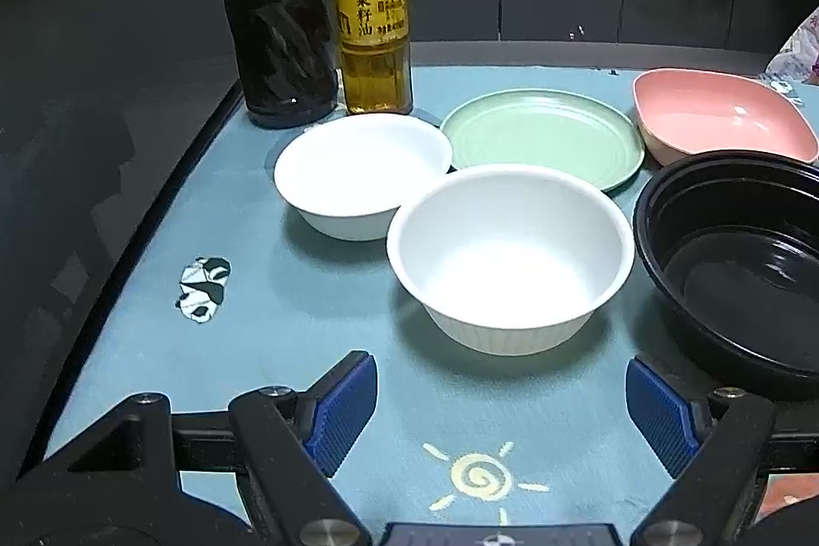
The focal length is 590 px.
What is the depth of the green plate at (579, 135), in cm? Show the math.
Physical size ≈ 14.6 cm
Opposite edges: (444, 120), (643, 150)
Apparent size = √((643 - 444)² + (150 - 120)²) = 201 px
Depth = focal length · physical size / apparent size = 590 · 14.6 / 201 = 42.9 cm
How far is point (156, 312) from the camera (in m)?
0.292
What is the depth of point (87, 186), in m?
0.404
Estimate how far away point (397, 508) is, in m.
0.216
